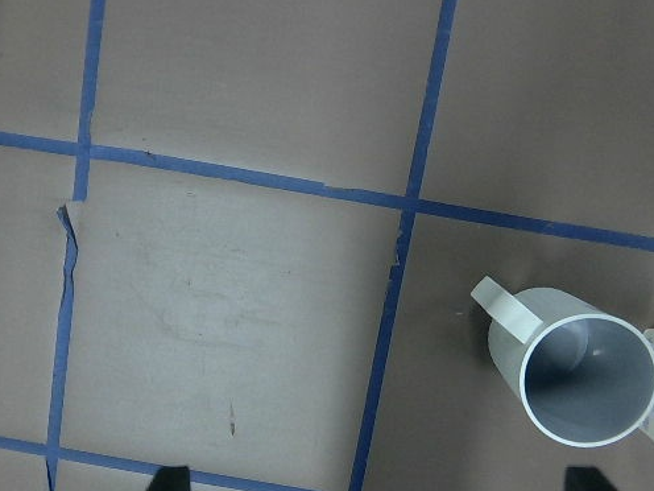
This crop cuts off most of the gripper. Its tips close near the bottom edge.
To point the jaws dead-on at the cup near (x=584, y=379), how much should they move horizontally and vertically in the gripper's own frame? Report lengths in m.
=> right by 0.171 m, down by 0.058 m
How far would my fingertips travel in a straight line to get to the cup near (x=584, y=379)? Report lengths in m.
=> 0.329 m
